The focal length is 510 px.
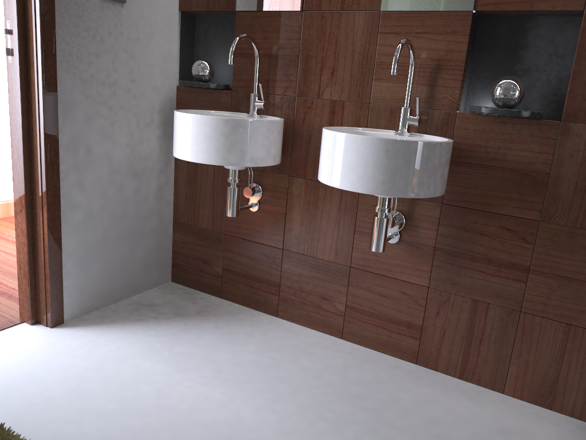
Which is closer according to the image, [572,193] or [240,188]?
[572,193]

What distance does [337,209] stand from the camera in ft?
6.57

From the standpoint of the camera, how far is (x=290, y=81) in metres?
2.01

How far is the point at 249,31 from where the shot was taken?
6.79 feet

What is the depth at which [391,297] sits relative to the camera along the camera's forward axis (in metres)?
1.95

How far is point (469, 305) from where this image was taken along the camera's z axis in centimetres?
180

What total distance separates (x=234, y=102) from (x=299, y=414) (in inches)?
50.3

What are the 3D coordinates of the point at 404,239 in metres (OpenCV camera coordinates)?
(0.42, 0.07, 1.88)

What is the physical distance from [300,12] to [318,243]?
90cm

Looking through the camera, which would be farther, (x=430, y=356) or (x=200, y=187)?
(x=200, y=187)

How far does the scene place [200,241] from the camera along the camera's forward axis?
240 centimetres

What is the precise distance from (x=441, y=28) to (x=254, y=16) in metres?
0.76

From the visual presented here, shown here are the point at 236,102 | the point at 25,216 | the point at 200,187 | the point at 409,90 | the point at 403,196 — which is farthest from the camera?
the point at 200,187

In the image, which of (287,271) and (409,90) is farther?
(287,271)

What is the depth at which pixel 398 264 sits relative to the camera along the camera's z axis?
75.3 inches

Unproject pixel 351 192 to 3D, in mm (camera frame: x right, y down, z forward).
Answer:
(224, -107, 1961)

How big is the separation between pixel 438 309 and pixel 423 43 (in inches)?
37.1

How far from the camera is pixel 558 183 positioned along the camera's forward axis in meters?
1.60

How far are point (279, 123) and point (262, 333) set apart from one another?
33.7 inches

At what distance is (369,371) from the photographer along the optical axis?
1872mm

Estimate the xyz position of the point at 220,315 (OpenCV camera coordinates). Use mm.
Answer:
(-316, 419, 2216)

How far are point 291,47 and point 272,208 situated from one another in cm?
65

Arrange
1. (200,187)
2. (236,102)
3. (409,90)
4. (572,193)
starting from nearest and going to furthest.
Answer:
(572,193), (409,90), (236,102), (200,187)
